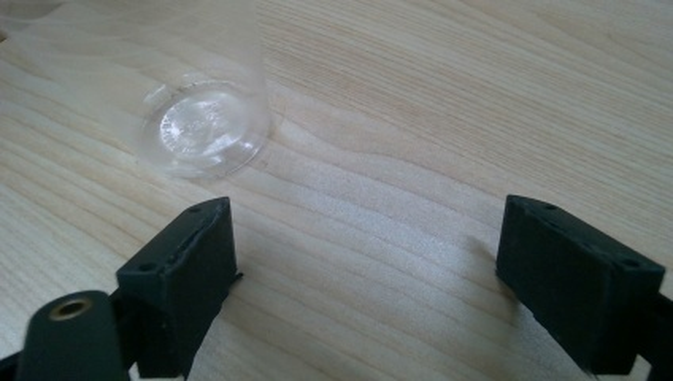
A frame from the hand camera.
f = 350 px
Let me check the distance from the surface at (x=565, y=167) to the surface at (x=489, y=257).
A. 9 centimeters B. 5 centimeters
B.

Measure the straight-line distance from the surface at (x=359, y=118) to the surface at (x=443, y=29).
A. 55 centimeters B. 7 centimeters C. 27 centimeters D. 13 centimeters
B.

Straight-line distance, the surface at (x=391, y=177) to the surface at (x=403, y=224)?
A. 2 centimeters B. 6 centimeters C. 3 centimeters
A.

